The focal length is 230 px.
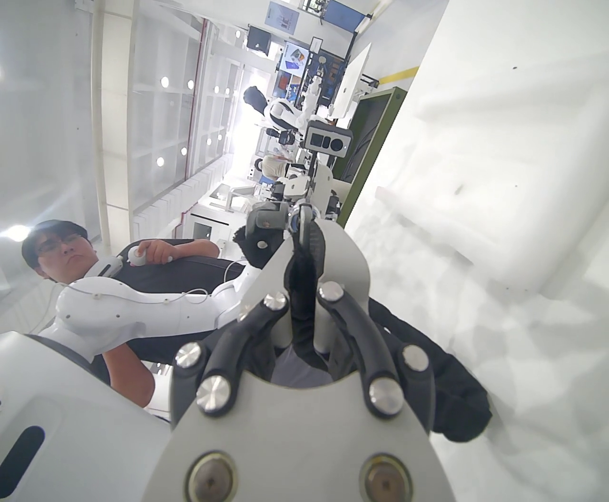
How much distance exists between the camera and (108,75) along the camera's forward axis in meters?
3.998

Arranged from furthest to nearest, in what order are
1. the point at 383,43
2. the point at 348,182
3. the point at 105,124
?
the point at 105,124 > the point at 383,43 > the point at 348,182

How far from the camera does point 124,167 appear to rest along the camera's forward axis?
4650mm

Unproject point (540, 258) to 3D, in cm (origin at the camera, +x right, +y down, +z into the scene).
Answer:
(17.0, 1.3, 15.4)

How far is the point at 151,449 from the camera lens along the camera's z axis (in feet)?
0.868

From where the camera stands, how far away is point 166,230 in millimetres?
6212

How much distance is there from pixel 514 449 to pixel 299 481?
0.683 feet

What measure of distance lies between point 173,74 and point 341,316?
24.104 ft

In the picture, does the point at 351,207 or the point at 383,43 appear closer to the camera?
the point at 351,207

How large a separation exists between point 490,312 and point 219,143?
7.829 m

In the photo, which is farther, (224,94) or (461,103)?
(224,94)

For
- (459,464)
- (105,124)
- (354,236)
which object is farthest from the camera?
(105,124)

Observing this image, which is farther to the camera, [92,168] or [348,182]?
[92,168]

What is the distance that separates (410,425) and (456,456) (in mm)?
223

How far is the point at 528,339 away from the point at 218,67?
26.469 feet

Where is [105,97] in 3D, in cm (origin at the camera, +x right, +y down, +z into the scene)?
(-385.2, -278.2, 413.4)

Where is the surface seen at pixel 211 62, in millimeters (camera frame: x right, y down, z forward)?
(-2503, -4884, 5999)

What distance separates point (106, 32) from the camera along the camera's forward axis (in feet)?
12.169

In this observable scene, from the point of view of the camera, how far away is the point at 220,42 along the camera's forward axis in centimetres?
580.0

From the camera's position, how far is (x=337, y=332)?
8.0 centimetres

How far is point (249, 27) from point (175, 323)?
7.197m

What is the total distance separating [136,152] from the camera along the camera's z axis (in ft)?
16.363

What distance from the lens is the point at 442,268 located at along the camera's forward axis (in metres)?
0.265
